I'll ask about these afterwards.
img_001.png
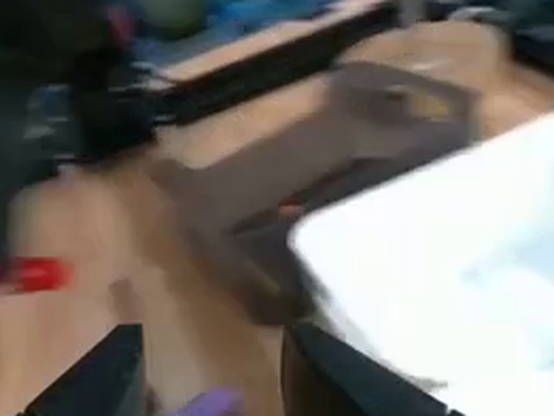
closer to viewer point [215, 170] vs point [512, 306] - Point [512, 306]
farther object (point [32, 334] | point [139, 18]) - Point [139, 18]
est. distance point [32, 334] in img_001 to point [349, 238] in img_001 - 0.25m
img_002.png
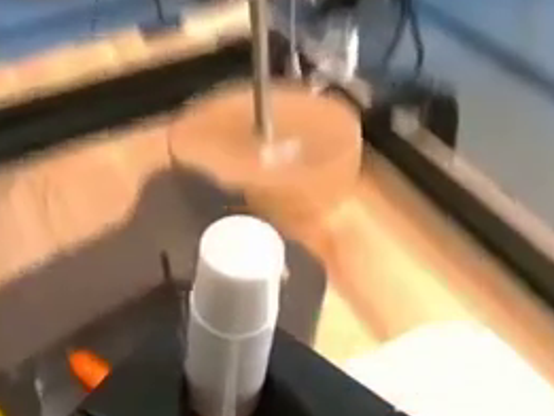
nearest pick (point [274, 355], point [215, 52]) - Point [274, 355]
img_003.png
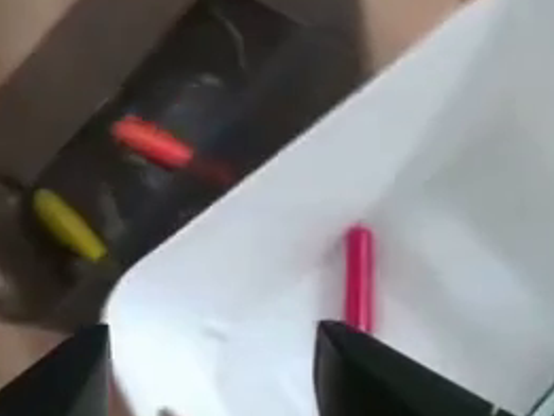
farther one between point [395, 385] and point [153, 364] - Point [153, 364]
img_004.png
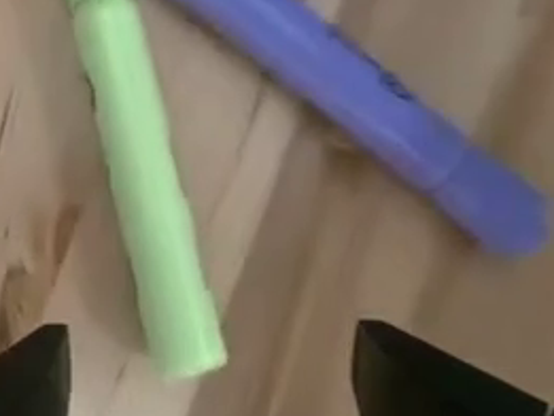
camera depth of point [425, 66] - 0.19m
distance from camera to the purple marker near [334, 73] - 0.17m
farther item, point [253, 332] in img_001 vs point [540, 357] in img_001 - Point [253, 332] in img_001
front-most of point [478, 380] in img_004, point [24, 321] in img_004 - Point [478, 380] in img_004
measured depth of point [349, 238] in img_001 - 0.40m
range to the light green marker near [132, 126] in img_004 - 0.16m
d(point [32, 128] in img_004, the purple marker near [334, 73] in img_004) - 0.08m
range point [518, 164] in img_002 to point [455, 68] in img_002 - 0.54m
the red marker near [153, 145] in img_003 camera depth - 0.34m
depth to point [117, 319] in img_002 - 0.41m
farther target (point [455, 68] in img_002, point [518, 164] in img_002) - Point [455, 68] in img_002
